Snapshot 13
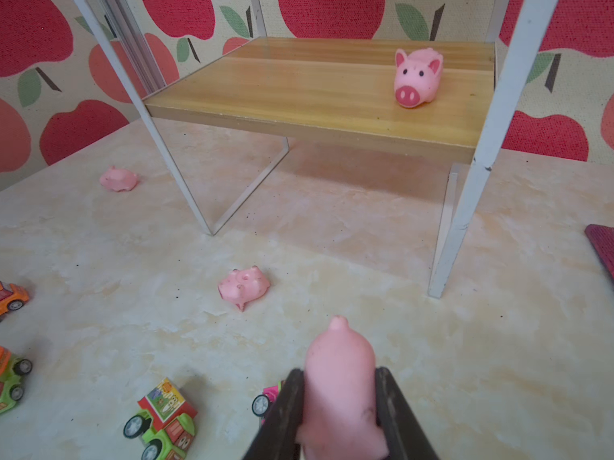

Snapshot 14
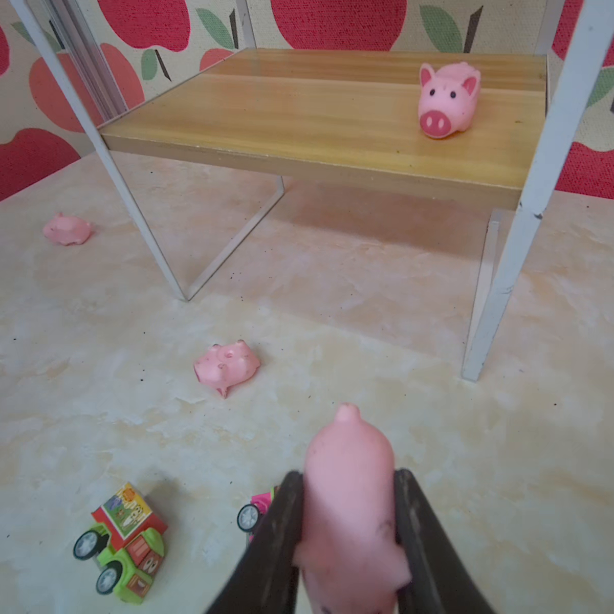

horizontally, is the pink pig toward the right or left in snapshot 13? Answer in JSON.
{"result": "right"}
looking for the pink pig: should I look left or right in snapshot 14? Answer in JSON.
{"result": "right"}
